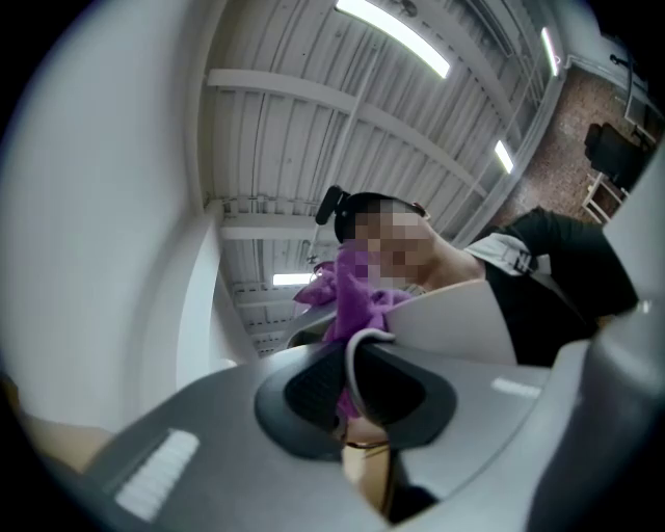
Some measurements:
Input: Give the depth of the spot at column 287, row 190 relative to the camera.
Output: 1.7m
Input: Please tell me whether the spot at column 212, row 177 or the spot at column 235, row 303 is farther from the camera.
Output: the spot at column 235, row 303
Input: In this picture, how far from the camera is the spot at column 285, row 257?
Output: 2.5m
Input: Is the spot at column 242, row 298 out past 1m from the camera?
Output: yes
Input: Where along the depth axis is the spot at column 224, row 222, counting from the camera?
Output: 1.5m
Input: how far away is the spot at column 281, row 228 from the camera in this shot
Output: 1.8m
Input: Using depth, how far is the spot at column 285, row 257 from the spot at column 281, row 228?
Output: 0.8m
